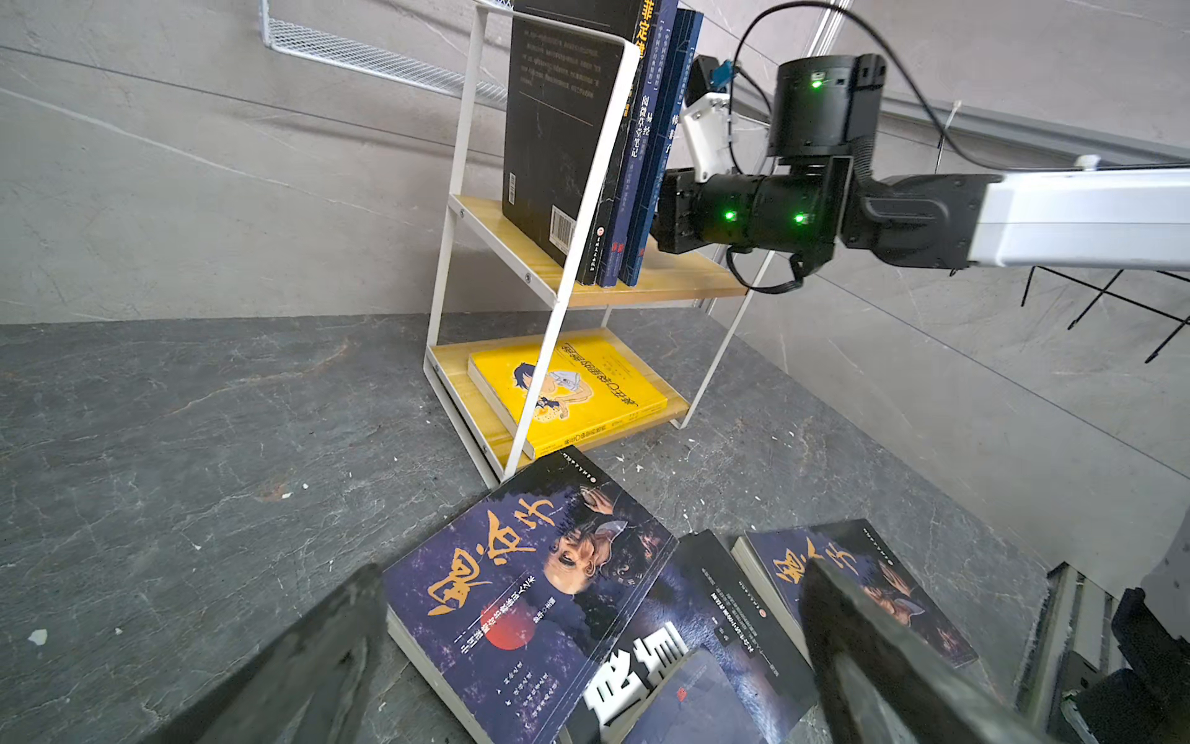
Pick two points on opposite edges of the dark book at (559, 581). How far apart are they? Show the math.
Actual span ≈ 21.1 cm
Edge pixels: (431, 686), (647, 511)
Apparent span = sqrt((647 - 431)^2 + (686 - 511)^2) = 278 px
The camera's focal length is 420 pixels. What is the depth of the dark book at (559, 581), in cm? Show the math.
Depth = focal length * actual span / apparent span = 420 * 21.1 / 278 = 31.9 cm
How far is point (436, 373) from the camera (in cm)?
48.0
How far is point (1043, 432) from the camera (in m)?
0.621
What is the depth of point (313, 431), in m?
0.398
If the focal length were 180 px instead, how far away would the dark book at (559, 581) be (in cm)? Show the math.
Depth = focal length * actual span / apparent span = 180 * 21.1 / 278 = 13.7 cm
